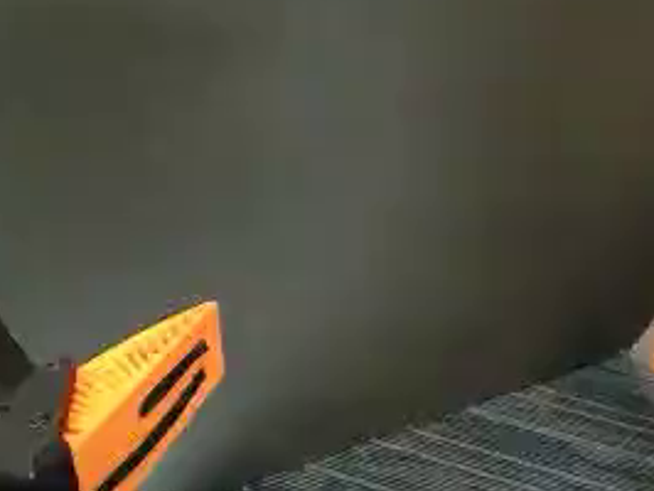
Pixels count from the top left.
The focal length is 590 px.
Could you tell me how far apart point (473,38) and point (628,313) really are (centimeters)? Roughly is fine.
73cm.

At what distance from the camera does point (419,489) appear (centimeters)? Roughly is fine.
100cm.

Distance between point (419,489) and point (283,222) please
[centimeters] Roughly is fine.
64cm.

